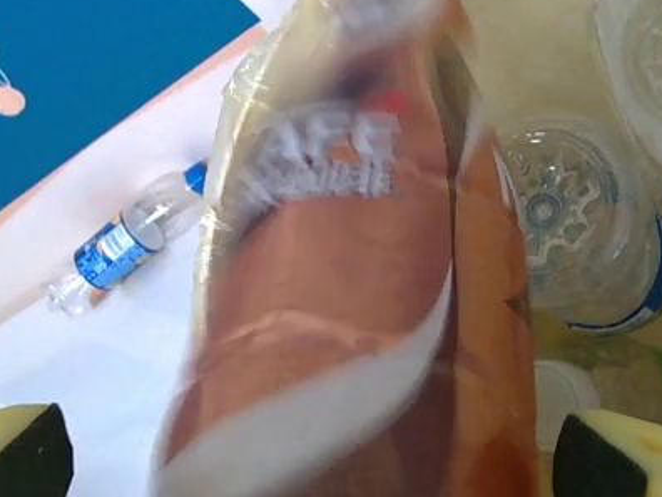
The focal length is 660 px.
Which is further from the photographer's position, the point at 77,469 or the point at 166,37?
the point at 77,469

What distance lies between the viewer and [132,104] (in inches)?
23.20

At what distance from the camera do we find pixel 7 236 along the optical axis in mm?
722

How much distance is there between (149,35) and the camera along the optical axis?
530 millimetres

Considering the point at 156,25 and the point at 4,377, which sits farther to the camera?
the point at 4,377

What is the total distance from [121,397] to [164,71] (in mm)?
315

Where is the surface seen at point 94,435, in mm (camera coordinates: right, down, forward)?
(-230, 181, 641)

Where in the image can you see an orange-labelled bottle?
(348, 355)

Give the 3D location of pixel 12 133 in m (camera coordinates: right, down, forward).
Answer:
(-0.300, -0.109, 0.598)

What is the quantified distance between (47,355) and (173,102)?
34.8cm

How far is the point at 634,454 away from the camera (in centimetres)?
7.9

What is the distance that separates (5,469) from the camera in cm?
7.6

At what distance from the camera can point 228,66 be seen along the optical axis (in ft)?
1.860

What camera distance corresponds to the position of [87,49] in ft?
1.743

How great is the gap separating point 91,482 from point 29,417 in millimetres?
597

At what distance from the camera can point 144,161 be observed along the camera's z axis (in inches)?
25.70

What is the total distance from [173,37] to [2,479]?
51.1 cm
